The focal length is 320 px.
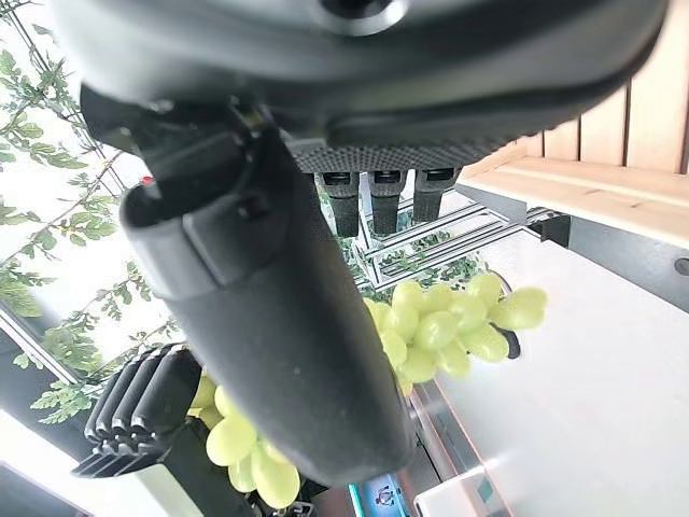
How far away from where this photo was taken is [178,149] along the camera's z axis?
51 mm

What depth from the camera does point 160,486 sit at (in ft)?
0.531

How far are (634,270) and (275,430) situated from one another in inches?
22.21

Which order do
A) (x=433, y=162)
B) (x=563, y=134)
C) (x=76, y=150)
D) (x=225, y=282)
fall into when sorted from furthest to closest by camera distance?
(x=76, y=150) → (x=563, y=134) → (x=433, y=162) → (x=225, y=282)

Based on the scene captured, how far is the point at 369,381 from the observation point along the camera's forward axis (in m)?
0.078

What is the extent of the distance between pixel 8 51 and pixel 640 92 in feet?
4.344

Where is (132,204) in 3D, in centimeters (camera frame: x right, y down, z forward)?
(-3.5, -1.1, 5.5)

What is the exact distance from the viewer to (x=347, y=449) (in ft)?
0.261

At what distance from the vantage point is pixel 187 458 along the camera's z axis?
16.7 cm

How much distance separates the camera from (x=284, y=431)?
73 millimetres

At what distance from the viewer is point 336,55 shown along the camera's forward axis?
41 millimetres

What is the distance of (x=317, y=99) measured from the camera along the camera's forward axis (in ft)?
0.157

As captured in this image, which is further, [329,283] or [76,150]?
[76,150]

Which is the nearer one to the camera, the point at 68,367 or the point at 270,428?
the point at 270,428

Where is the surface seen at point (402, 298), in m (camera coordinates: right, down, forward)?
(0.037, 0.020, 0.204)

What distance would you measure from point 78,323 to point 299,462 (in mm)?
1428

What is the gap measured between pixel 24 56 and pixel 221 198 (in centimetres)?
124.3

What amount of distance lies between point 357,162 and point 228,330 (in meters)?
0.050

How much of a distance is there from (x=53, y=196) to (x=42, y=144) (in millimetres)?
148

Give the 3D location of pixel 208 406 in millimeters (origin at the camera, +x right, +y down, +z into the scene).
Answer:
(-74, 77, 179)

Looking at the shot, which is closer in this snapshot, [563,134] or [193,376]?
[193,376]

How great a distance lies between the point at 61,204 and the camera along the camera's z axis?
39.14 inches

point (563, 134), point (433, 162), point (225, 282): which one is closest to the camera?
point (225, 282)
